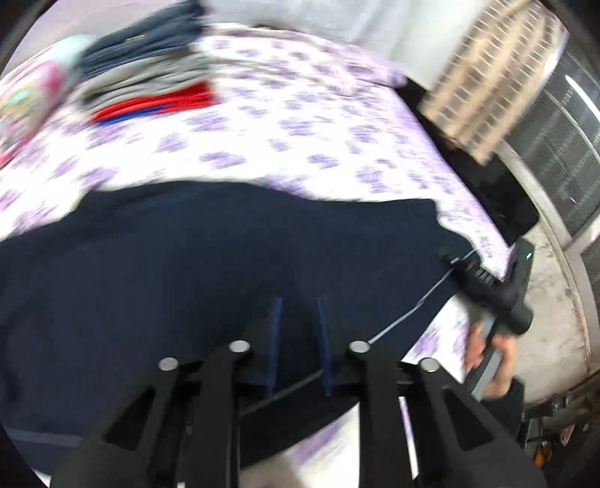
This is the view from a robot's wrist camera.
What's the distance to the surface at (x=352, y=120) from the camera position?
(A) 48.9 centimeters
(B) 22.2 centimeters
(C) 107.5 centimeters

A

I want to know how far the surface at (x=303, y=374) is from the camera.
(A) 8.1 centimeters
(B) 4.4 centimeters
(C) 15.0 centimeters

C

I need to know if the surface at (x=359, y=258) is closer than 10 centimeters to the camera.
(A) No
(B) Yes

A

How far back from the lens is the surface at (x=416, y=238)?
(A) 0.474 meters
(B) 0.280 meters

B

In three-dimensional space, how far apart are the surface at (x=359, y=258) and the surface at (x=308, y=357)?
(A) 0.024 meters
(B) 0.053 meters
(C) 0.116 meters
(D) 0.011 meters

C

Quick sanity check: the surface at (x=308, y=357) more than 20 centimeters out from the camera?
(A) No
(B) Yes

A

